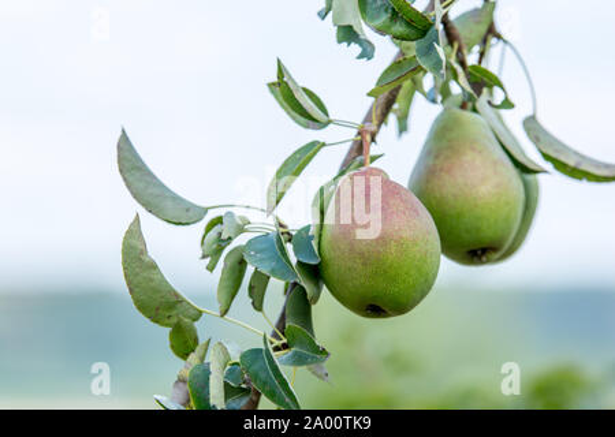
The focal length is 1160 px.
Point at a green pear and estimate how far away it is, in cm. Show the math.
Pixel: (469, 187)
Endpoints: (447, 108), (488, 261)
Apparent span = √((488 − 447)² + (261 − 108)²) = 158 px
Real span ≈ 9.1 cm
Distance = focal length × real span / apparent span = 1160 × 9.1 / 158 = 66.8 cm
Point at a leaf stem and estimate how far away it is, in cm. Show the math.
Pixel: (235, 322)
Endpoints: (197, 306), (276, 340)
Apparent span = √((276 − 197)² + (340 − 306)²) = 86 px
Real span ≈ 4.3 cm
Distance = focal length × real span / apparent span = 1160 × 4.3 / 86 = 58.0 cm
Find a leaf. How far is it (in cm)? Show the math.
Pixel: (152, 283)
Endpoints: (125, 235), (175, 322)
Apparent span = √((175 − 125)² + (322 − 235)²) = 100 px
Real span ≈ 5.0 cm
Distance = focal length × real span / apparent span = 1160 × 5.0 / 100 = 58.0 cm
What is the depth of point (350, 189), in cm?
57.0
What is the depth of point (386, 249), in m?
0.564
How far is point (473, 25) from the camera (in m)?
0.722
